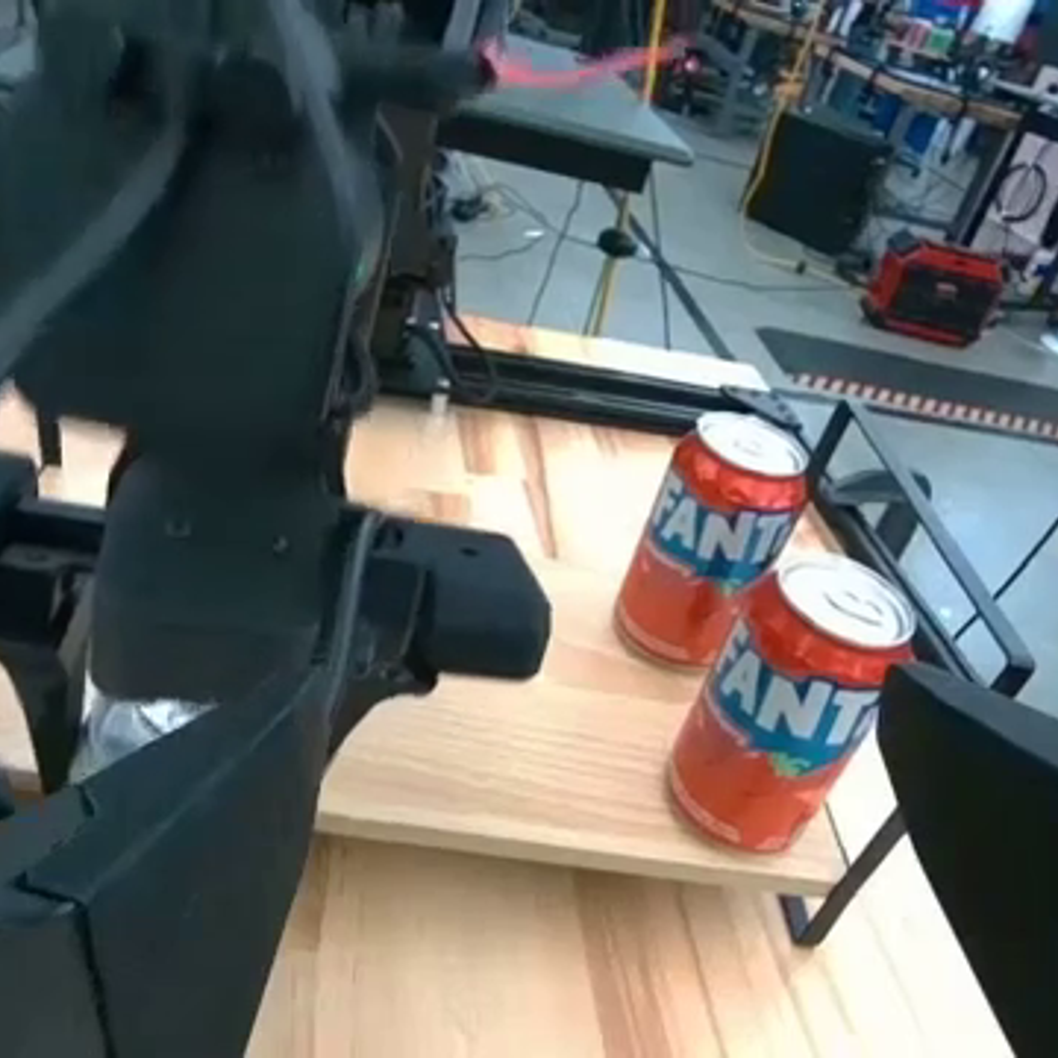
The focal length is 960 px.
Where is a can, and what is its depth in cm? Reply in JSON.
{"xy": [783, 715], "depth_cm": 35.6}
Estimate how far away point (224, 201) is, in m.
0.154
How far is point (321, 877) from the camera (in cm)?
39.6
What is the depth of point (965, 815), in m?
0.089
